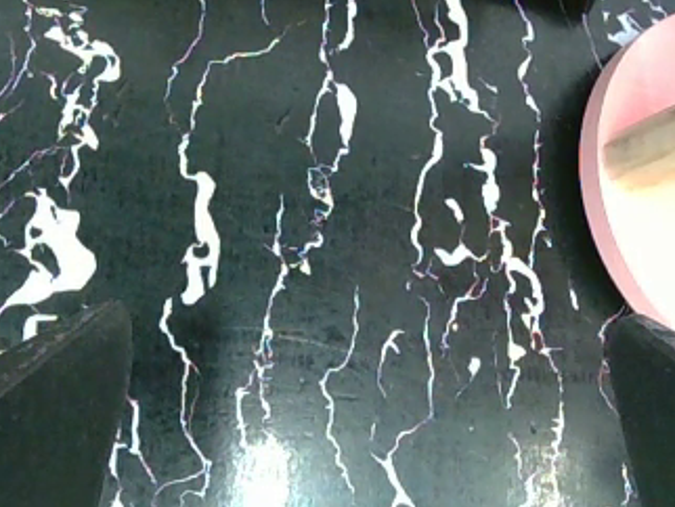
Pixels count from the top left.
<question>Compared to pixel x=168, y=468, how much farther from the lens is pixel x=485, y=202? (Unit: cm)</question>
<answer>5.7 cm</answer>
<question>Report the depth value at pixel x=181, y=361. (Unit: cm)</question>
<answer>31.3 cm</answer>
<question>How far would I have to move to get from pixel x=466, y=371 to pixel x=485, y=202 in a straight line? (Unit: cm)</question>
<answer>7.6 cm</answer>
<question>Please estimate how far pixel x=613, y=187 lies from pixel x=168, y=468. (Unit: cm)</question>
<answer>21.5 cm</answer>
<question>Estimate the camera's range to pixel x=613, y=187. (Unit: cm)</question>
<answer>35.0 cm</answer>
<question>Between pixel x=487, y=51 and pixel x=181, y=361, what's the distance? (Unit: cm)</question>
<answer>19.7 cm</answer>
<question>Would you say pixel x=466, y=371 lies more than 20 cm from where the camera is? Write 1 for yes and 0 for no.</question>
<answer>1</answer>
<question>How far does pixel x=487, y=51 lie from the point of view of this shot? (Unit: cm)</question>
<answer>37.5 cm</answer>
